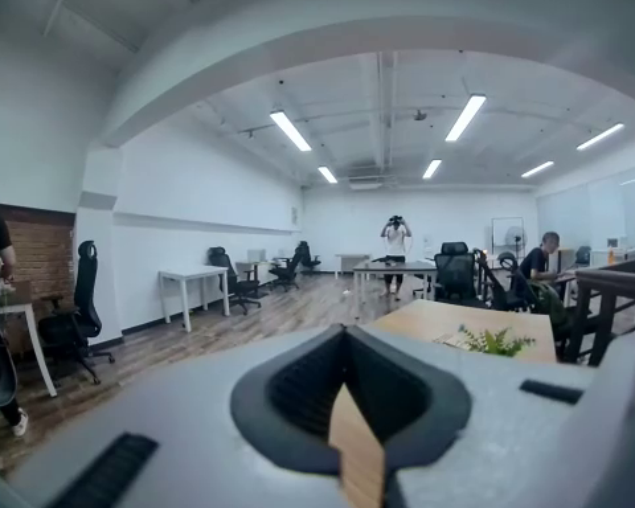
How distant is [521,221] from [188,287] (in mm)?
8210

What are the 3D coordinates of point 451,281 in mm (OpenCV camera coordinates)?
(1554, 362, 2035)

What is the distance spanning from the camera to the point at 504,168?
4008mm

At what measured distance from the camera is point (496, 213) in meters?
4.370

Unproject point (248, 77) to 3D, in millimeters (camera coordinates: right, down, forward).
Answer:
(-439, -989, 871)

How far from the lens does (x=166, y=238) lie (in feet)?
8.065

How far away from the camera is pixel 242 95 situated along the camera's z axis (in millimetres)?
2272

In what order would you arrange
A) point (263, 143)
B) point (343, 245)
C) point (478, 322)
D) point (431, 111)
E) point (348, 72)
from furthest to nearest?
point (343, 245)
point (263, 143)
point (431, 111)
point (348, 72)
point (478, 322)

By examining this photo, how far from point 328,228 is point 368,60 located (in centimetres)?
460.1

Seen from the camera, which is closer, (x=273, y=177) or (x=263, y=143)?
(x=263, y=143)

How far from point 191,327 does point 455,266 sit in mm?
3392

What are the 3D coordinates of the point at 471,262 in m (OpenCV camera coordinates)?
(1.789, 0.152, 1.942)

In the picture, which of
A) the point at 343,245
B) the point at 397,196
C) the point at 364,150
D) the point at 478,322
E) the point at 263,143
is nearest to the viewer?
the point at 478,322

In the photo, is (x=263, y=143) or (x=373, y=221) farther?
(x=373, y=221)

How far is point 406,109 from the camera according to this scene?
2.213m

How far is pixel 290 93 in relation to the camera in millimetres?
2386

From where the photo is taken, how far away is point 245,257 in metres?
4.078

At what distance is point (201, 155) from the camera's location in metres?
2.733

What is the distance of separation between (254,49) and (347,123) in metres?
3.028

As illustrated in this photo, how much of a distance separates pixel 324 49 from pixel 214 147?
2953 mm

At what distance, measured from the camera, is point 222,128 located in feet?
9.027

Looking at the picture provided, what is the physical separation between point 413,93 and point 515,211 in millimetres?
5019

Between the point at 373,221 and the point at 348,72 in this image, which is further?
the point at 373,221
